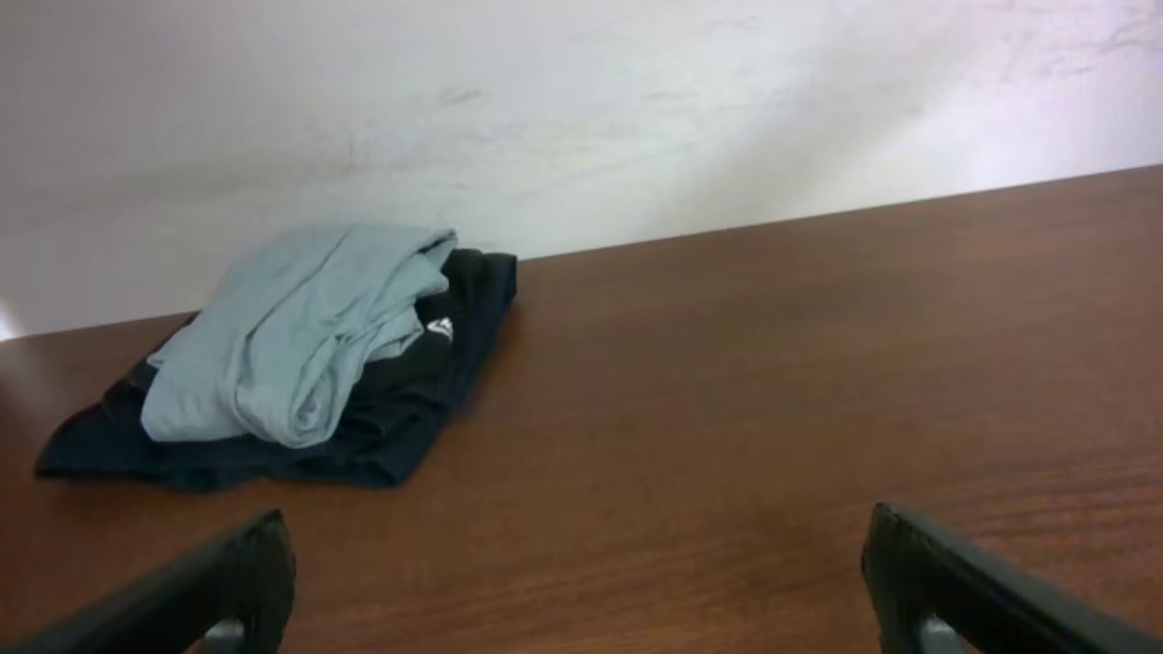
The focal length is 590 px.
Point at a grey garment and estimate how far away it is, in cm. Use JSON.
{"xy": [309, 315], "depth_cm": 39.0}
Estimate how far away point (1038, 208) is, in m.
0.586
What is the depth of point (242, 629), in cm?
8.2
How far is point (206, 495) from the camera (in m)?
0.364
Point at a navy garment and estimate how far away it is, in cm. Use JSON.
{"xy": [413, 387], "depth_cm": 38.2}
